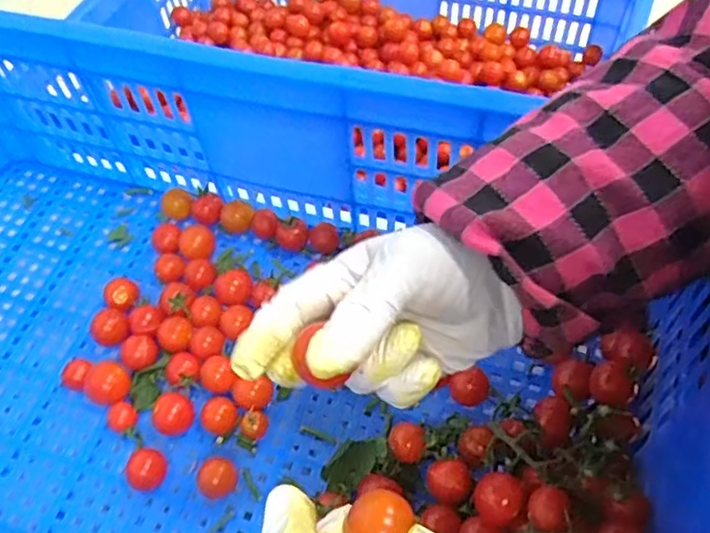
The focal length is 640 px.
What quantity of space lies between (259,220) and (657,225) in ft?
1.083

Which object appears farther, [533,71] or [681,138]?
[533,71]

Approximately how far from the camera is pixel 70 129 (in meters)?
0.535

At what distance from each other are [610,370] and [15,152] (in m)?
0.525

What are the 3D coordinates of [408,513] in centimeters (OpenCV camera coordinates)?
(2.0, 9.2, 23.7)

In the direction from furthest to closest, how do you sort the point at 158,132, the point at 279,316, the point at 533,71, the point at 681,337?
the point at 533,71
the point at 158,132
the point at 681,337
the point at 279,316

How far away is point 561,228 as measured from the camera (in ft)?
0.829

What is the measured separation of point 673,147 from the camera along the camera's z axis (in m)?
0.257

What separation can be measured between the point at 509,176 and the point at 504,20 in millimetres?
611

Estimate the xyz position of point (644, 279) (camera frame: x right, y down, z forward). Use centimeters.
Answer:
(12.2, 0.5, 26.8)

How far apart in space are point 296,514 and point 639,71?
23.3 cm

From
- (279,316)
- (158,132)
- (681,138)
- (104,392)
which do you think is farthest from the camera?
(158,132)

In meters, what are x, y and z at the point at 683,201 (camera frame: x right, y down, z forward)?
(0.131, -0.026, 0.254)

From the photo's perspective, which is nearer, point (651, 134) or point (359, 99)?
point (651, 134)

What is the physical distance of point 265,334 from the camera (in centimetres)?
28.0

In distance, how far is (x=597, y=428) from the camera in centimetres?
41.0

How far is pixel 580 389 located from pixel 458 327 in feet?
0.566

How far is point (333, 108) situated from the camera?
0.410 m

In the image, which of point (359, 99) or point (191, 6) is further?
point (191, 6)

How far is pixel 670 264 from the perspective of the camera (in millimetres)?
267

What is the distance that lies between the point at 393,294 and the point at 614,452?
20.6 cm

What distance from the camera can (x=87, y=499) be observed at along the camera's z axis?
16.75 inches

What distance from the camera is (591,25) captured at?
0.761 m
